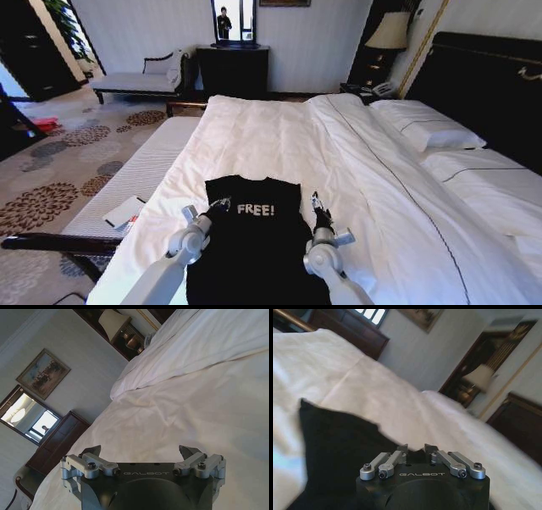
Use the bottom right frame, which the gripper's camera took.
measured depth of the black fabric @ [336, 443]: 0.27 m
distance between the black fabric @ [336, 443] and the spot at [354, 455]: 0.04 m
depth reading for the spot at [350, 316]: 2.51 m
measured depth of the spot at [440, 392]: 3.79 m
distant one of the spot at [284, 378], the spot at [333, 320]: the spot at [333, 320]
